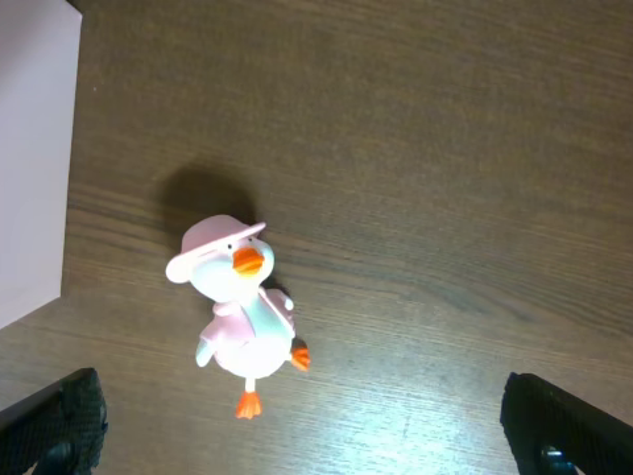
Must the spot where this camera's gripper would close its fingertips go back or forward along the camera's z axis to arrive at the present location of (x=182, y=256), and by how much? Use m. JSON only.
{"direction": "forward", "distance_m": 0.151}

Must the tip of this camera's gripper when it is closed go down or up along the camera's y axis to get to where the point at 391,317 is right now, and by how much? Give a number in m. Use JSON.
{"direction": "down", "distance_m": 0.024}

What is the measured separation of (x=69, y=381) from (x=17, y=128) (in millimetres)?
175

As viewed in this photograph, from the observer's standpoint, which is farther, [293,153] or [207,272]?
[293,153]

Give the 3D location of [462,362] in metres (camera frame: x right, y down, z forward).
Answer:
(0.110, 0.094, 0.324)

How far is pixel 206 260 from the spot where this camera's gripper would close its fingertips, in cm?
16.3

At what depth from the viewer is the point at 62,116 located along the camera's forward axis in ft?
0.85

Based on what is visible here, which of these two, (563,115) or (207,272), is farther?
(563,115)

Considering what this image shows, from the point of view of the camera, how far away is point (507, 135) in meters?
0.30

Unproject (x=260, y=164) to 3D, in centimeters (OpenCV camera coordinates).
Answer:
(-3.8, -5.0, 29.1)

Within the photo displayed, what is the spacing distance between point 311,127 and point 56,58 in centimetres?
15.7

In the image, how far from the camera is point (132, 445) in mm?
308

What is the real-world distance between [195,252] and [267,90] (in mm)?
121

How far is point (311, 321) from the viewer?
1.013 ft

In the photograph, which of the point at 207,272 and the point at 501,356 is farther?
the point at 501,356

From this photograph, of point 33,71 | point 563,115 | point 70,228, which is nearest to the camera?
point 33,71

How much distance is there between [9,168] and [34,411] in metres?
0.17

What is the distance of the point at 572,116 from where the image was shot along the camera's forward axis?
308 millimetres

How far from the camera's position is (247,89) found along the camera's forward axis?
0.28 meters

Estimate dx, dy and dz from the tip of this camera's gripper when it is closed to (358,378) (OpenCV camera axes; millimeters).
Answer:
(33, 70, 223)

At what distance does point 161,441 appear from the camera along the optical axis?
310 mm

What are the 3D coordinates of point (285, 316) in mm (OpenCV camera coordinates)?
(-20, 50, 272)

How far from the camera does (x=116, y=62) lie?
27.4 cm

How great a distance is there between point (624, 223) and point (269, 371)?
282 mm

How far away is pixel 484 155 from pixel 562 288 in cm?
11.9

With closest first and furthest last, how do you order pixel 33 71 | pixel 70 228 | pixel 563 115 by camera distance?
pixel 33 71
pixel 70 228
pixel 563 115

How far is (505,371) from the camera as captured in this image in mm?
329
